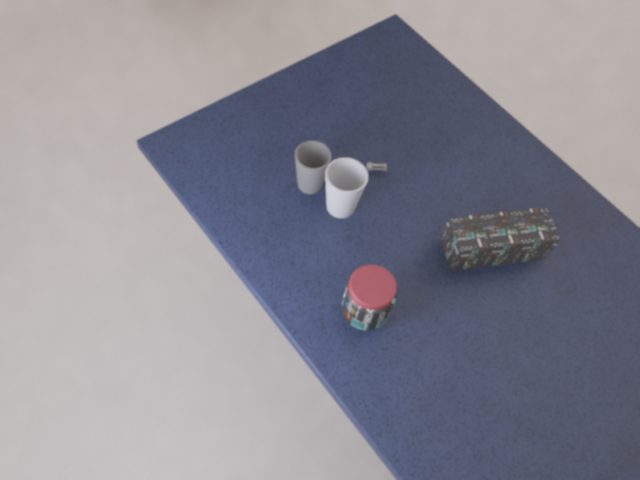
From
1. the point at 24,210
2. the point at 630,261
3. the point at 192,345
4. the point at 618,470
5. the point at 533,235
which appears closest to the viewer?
the point at 618,470

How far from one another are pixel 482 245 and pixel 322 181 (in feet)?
1.072

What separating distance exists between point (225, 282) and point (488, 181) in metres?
0.943

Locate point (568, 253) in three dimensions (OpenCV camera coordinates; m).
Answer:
(0.483, 0.026, 1.230)

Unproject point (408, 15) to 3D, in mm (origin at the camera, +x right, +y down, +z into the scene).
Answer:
(371, -940, 2653)

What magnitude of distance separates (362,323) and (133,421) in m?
0.925

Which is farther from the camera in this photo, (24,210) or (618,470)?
(24,210)

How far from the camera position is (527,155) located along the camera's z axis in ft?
4.428

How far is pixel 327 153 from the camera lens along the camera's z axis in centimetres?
120.1

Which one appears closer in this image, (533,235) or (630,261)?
(533,235)

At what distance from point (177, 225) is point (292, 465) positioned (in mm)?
832

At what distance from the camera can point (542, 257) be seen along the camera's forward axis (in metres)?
1.210

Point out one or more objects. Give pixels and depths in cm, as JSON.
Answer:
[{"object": "box", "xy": [499, 238], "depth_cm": 114.4}]

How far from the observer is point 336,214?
4.001ft

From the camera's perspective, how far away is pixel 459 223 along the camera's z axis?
3.787 feet

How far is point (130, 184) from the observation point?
2108mm

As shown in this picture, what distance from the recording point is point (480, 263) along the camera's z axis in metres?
1.183

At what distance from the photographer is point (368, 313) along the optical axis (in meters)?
1.046
